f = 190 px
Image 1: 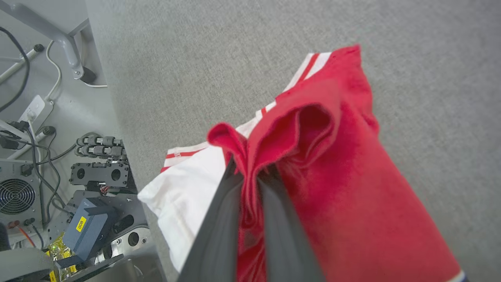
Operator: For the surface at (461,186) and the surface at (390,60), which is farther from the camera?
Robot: The surface at (390,60)
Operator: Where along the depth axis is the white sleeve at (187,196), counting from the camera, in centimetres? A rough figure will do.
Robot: ~15 cm
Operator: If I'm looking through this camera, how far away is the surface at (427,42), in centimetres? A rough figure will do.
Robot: ~13 cm
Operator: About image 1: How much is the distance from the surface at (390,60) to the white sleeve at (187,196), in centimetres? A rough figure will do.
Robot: ~19 cm
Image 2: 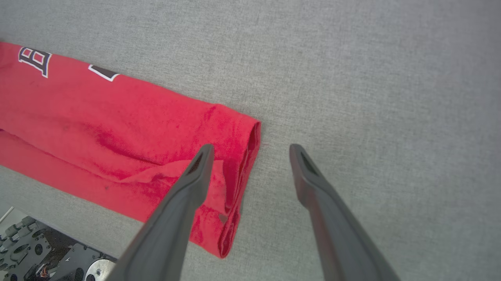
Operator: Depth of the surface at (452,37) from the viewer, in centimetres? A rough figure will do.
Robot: ~16 cm
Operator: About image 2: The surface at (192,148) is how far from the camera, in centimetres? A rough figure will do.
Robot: ~16 cm
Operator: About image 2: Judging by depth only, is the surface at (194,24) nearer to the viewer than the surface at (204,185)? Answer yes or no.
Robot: No
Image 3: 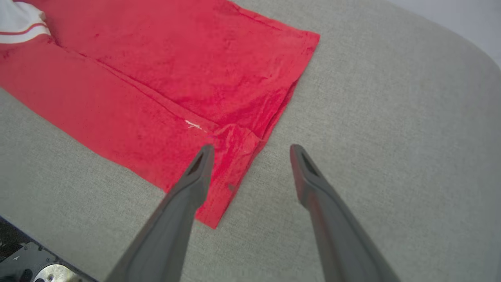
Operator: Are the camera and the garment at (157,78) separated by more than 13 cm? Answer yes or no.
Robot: Yes
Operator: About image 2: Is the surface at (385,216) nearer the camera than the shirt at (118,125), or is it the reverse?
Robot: The surface at (385,216)
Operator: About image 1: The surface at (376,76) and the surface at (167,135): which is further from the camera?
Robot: The surface at (167,135)
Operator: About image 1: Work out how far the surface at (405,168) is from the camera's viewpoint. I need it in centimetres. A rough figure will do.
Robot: ~12 cm
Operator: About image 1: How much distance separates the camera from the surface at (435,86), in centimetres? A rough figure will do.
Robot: ~13 cm
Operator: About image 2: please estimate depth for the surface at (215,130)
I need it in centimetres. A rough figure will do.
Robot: ~15 cm
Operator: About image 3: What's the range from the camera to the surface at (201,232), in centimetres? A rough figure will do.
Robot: ~19 cm
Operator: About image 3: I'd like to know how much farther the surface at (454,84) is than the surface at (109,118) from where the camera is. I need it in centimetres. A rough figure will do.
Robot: ~4 cm
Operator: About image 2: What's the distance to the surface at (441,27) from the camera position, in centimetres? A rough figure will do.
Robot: ~16 cm
